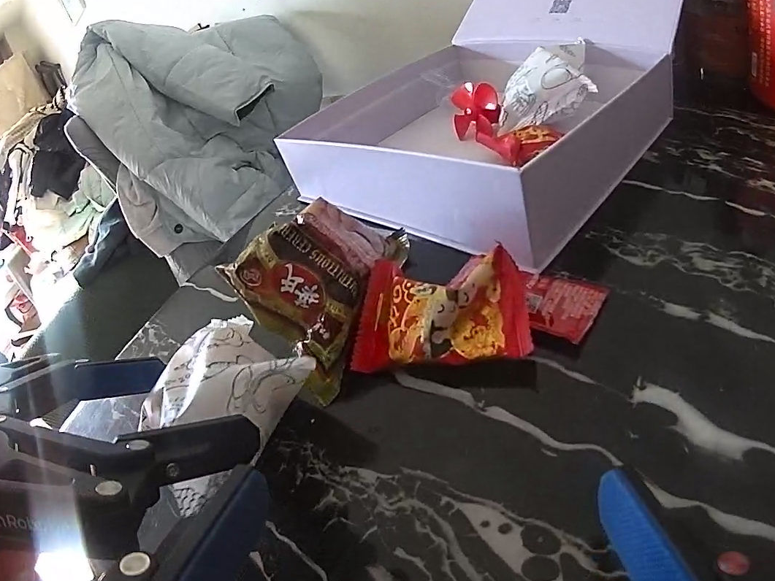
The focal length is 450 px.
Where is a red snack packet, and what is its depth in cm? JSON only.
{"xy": [410, 321], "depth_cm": 19.0}
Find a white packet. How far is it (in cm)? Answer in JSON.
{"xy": [548, 87], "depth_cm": 26.8}
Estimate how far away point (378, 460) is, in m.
0.18
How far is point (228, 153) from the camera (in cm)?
71.4
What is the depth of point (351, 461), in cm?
17.9
